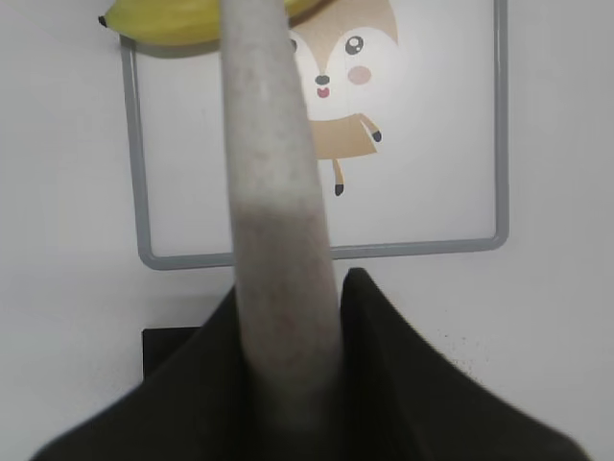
At what distance from the camera does point [59, 229] appear? Tell me briefly. -> Estimated at 29.1 cm.
At what distance from the camera does point [177, 49] appear? Tell me briefly. -> Estimated at 27.7 cm.
At what distance from the camera does point [20, 427] appear? Tell me briefly. -> Estimated at 30.6 cm.
At what distance from the camera does point [350, 106] appear? Tell me briefly. -> Estimated at 28.3 cm.
At what distance from the camera does point [312, 413] appear? Tell me briefly. -> Estimated at 9.1 cm.
